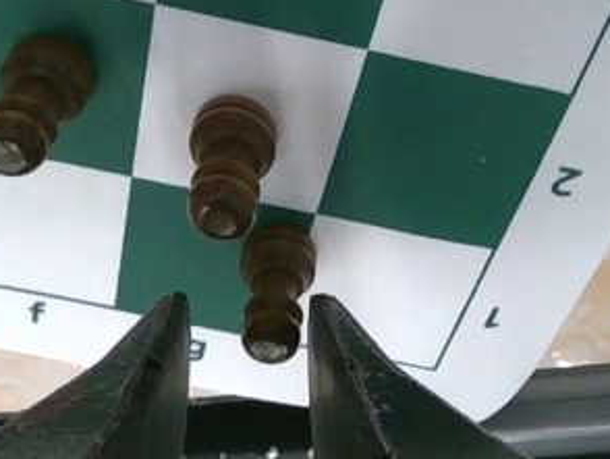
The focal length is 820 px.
(1) Could you estimate how far pixel (405, 32) is from the camera? Use m. No need to be exact.
Solution: 0.14
(2) Between pixel (301, 387) and pixel (482, 3), what's closest to the camera?
Solution: pixel (482, 3)
(3) Depth comparison between pixel (378, 289) and pixel (289, 79): which is farther?
Solution: pixel (378, 289)
